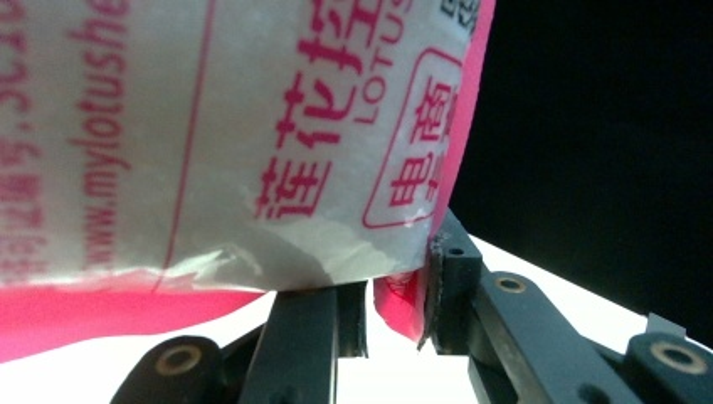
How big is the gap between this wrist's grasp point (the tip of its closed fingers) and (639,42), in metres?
0.224

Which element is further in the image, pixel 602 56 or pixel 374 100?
pixel 602 56

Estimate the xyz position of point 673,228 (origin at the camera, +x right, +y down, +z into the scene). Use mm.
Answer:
(207, 17, 236)

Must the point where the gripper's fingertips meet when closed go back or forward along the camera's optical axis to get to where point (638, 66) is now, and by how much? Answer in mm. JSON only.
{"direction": "forward", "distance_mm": 114}

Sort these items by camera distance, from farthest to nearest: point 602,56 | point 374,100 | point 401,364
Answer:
point 602,56 → point 401,364 → point 374,100

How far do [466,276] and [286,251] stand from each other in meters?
0.038

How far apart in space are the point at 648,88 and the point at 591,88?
0.031m

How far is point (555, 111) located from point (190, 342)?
27.2 centimetres

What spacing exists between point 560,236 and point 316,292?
0.842 feet

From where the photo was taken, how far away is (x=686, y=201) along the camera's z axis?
230 millimetres

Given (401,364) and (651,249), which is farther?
(651,249)

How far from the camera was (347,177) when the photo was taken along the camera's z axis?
0.061 metres

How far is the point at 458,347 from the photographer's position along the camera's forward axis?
0.269 feet

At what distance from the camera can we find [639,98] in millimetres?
231

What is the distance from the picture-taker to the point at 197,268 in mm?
61

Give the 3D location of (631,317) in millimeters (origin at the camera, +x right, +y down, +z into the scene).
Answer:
(182, 76, 240)

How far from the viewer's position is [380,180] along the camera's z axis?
0.211ft

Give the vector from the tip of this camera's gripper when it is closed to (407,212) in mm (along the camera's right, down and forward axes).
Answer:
(0, -5, -43)

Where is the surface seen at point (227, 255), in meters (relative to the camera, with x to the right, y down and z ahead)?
(-0.022, 0.009, 0.062)

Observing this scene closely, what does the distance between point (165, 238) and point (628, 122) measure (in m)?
0.282

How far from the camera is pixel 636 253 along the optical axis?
25.1 cm

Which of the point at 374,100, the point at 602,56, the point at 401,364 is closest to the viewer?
the point at 374,100

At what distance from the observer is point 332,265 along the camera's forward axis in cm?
6.9

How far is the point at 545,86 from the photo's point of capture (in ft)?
0.838

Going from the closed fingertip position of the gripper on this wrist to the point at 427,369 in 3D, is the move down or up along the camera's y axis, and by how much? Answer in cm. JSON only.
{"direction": "down", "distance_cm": 7.4}

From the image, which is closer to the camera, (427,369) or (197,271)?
(197,271)

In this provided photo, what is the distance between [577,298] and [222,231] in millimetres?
268
